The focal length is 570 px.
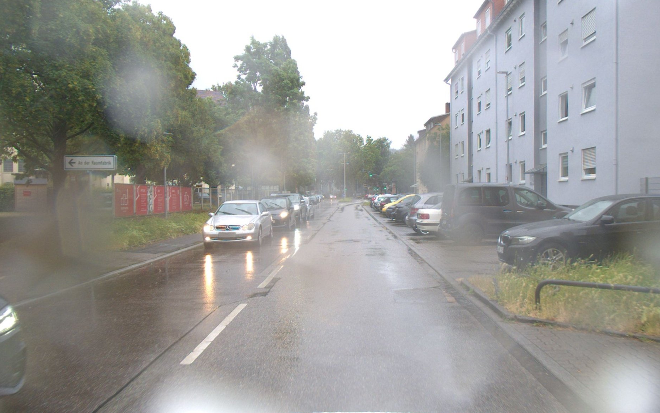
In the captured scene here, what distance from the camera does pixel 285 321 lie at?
677 centimetres

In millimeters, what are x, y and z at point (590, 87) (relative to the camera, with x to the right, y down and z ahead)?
(11427, -4981, 24888)

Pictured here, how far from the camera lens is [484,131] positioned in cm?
4313

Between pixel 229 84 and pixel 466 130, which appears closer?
pixel 229 84

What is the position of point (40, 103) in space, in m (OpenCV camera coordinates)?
(-7.96, -2.70, 15.80)

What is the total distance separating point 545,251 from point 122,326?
1230cm

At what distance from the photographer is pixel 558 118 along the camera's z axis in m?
27.9

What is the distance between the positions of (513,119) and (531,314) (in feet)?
101

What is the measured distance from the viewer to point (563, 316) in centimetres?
659

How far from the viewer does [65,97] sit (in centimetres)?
1643

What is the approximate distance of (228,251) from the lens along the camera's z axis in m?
17.0

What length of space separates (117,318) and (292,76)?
79.7 feet

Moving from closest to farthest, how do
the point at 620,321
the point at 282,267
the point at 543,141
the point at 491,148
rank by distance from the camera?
the point at 620,321
the point at 282,267
the point at 543,141
the point at 491,148

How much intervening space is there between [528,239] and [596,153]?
15412mm

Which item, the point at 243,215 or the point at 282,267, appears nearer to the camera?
the point at 282,267

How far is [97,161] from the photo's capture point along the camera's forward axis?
55.0 ft

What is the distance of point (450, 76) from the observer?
56.1 meters

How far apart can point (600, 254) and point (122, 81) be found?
51.3 feet

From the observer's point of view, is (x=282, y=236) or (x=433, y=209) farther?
(x=282, y=236)

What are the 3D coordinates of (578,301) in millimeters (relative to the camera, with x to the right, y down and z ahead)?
(3019, 1102, 6919)

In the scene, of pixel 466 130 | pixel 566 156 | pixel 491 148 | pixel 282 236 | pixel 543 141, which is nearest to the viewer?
pixel 282 236

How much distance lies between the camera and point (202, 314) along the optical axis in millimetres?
7274

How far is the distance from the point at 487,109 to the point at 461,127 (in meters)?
9.62
